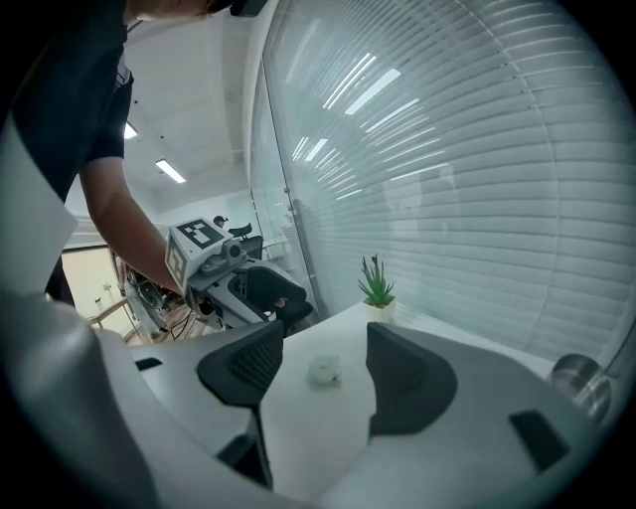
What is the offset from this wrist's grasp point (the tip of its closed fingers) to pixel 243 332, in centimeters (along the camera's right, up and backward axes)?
(-3.5, 0.8, 3.6)

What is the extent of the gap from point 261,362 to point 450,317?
331mm

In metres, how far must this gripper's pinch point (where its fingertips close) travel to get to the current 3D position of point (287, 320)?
0.858

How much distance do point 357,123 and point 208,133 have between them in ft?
12.262

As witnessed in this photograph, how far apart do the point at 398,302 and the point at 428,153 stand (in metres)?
0.332

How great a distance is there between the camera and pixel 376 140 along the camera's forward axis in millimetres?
270

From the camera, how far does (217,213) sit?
141.84 inches

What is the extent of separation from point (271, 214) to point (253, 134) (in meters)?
1.176

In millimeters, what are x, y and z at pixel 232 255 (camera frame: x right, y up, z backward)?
(-129, -10, -197)

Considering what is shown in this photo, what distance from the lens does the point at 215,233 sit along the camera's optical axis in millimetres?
194

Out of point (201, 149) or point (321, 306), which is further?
point (201, 149)

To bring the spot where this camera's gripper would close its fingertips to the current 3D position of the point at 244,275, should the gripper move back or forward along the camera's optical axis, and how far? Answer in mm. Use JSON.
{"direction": "forward", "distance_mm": 94}

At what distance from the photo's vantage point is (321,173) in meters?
0.486

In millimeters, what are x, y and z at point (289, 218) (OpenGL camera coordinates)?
(-196, 185, -883)

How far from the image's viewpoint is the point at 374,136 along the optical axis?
0.270 meters

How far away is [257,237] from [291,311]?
4.090 feet

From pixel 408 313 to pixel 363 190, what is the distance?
0.984ft

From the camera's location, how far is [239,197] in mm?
3818

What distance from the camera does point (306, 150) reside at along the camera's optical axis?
1.711 feet

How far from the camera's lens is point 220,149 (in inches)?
111.62

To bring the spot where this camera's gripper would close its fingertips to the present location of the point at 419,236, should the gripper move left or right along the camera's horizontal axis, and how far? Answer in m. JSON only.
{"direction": "right", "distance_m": 0.194}

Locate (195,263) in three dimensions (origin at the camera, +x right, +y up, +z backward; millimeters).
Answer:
(-151, -18, -148)

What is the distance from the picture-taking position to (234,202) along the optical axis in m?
3.764

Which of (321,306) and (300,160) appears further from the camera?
(321,306)

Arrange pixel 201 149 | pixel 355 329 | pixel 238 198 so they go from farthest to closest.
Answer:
1. pixel 238 198
2. pixel 201 149
3. pixel 355 329

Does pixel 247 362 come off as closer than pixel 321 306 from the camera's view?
Yes

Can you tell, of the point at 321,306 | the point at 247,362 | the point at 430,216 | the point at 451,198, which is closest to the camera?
the point at 247,362
